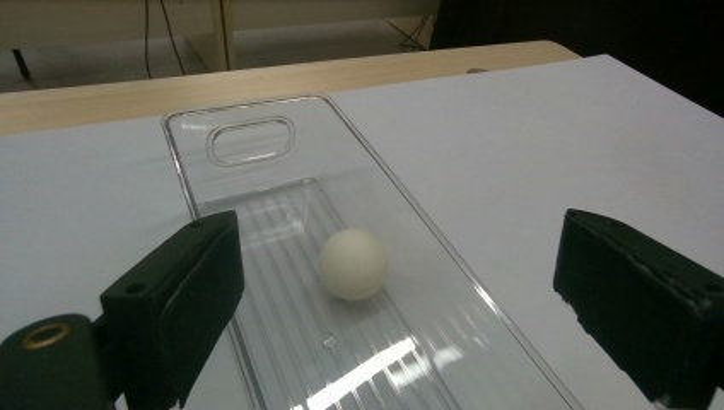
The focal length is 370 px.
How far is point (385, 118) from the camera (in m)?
0.363
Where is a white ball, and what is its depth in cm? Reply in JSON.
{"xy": [352, 258], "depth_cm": 19.8}
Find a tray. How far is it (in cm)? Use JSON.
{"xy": [419, 347], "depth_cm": 21.1}
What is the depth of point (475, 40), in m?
1.373
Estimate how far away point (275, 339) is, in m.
0.201
